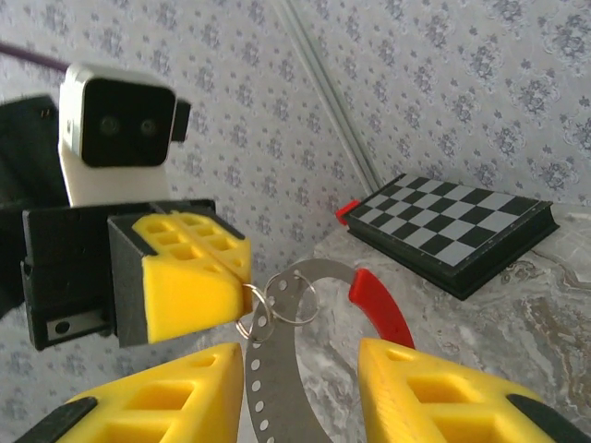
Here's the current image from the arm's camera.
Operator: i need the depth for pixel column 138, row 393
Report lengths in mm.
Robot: 68 millimetres
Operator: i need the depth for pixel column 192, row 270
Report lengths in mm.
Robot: 133 millimetres
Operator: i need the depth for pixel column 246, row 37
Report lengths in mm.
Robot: 755 millimetres
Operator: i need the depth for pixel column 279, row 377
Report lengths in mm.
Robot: 136 millimetres
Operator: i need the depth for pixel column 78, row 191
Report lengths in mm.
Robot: 168 millimetres
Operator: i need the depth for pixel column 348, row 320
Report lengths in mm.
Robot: 555 millimetres
